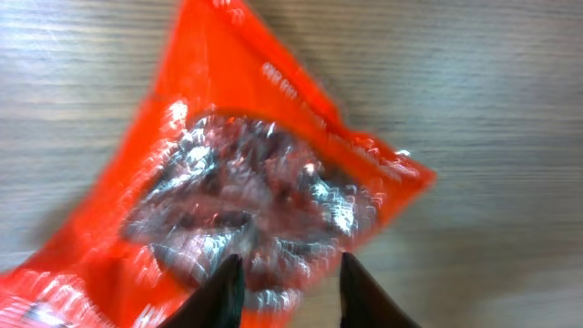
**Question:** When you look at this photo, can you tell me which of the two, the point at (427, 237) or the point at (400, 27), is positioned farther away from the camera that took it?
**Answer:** The point at (427, 237)

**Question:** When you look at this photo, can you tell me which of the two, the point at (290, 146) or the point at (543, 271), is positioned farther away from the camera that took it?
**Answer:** The point at (543, 271)

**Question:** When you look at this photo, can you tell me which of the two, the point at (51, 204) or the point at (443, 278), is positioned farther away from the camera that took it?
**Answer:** The point at (443, 278)

